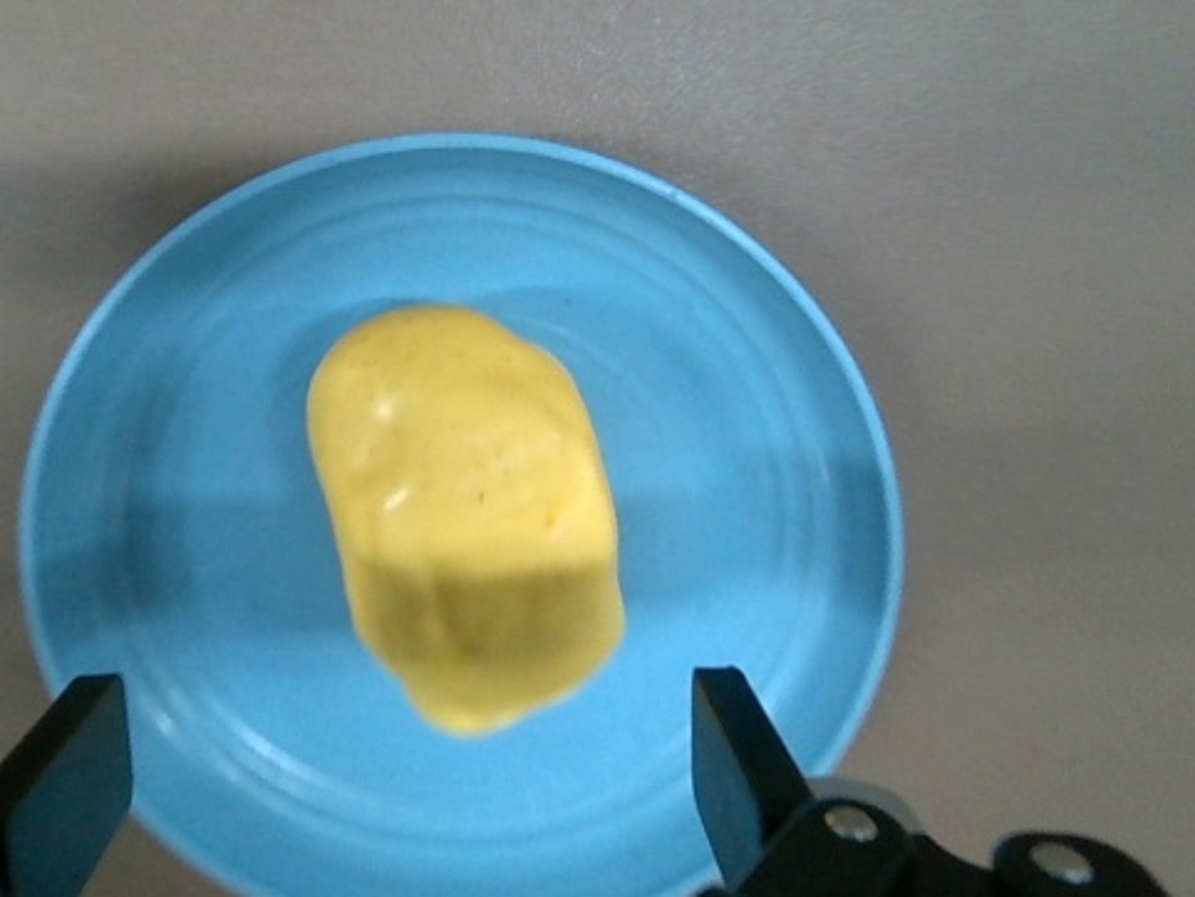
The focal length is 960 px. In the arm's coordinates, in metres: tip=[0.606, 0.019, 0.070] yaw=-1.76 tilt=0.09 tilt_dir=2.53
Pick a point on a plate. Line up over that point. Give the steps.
Plate: at (179, 551)
Spot straight below the gripper: (422, 624)
Offset right in the image ≈ -0.062 m
Offset up in the image ≈ -0.004 m
Image right, in the arm's axes = (cos(yaw), sin(yaw)) = (cos(-1.76), sin(-1.76)) = (-0.188, -0.982)
Image up, in the arm's axes = (-sin(yaw), cos(yaw)) = (0.982, -0.188)
Move = offset right · image right + offset up · image up = -0.062 · (-0.188, -0.982) + (-0.004) · (0.982, -0.188) = (0.008, 0.062) m
New position = tip + move = (0.606, 0.019) + (0.008, 0.062) = (0.614, 0.081) m
Distance to move = √(0.008² + 0.062²) = 0.063 m
Already lined up (within 0.02 m)? 0.063 ≥ 0.02, so no
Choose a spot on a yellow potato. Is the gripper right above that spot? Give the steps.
Yellow potato: at (454, 449)
Spot straight below the gripper: (422, 624)
Offset right in the image ≈ 0.006 m
Offset up in the image ≈ 0.036 m
Image right, in the arm's axes = (cos(yaw), sin(yaw)) = (cos(-1.76), sin(-1.76)) = (-0.188, -0.982)
Image up, in the arm's axes = (-sin(yaw), cos(yaw)) = (0.982, -0.188)
Move = offset right · image right + offset up · image up = 0.006 · (-0.188, -0.982) + 0.036 · (0.982, -0.188) = (0.034, -0.013) m
New position = tip + move = (0.606, 0.019) + (0.034, -0.013) = (0.640, 0.006) m
Distance to move = √(0.034² + (-0.013)²) = 0.036 m
Lined up (within 0.02 m)? 0.036 ≥ 0.02, so no
